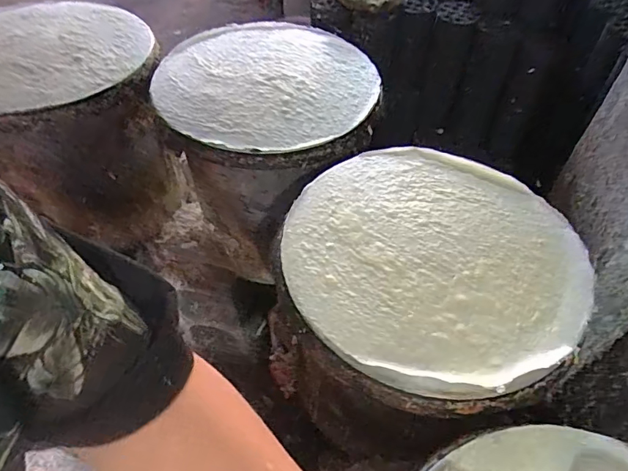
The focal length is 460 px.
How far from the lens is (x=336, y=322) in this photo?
52.2cm

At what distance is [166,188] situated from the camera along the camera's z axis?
3.584 ft

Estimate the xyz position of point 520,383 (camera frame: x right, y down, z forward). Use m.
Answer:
(0.219, 0.157, 0.471)

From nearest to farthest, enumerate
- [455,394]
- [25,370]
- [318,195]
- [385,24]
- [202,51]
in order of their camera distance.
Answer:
[25,370], [455,394], [318,195], [202,51], [385,24]

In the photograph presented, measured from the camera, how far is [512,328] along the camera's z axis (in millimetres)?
513

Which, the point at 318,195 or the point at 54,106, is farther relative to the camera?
the point at 54,106

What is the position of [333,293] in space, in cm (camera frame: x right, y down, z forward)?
(2.4, 6.9, 54.5)

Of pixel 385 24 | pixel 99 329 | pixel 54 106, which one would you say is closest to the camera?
pixel 99 329

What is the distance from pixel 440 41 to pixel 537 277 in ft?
2.137

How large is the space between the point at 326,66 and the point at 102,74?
403mm

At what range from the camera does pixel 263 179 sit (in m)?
0.765

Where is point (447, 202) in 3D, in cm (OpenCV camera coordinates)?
(18.8, -4.6, 63.4)

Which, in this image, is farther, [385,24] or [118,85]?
[385,24]

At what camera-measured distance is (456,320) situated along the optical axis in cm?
51.8

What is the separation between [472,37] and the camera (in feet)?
3.225

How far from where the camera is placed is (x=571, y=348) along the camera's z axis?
19.33 inches

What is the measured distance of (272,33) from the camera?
934 mm

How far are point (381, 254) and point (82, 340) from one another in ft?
1.270

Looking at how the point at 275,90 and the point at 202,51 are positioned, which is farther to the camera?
the point at 202,51

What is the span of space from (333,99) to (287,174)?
17.2 centimetres

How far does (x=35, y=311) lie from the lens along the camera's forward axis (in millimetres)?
223

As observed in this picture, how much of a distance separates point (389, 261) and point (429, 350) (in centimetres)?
12.2

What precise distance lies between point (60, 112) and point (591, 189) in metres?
0.892
